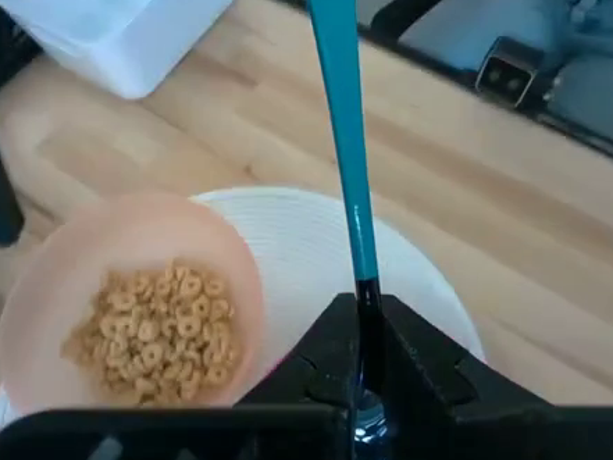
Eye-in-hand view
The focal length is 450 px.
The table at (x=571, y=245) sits 35.8 cm from the camera.
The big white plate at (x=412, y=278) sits 35.5 cm from the camera.
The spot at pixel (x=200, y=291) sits 34.8 cm from the camera.
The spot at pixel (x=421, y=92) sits 42.5 cm from the camera.
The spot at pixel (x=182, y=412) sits 3.6 cm from the camera.
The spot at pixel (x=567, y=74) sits 41.9 cm from the camera.
